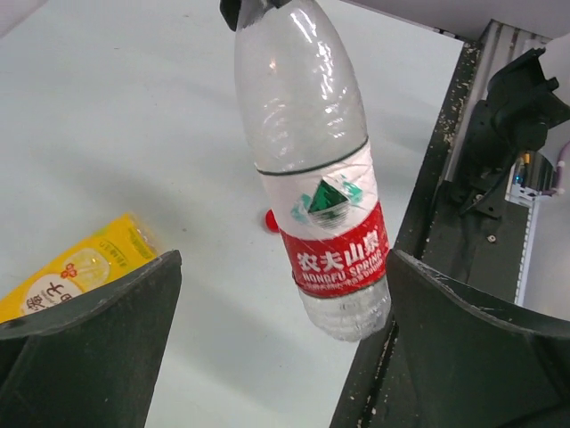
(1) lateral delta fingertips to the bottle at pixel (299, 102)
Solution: Right 0.7 cm.
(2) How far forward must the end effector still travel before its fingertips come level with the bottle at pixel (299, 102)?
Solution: 6.0 cm.
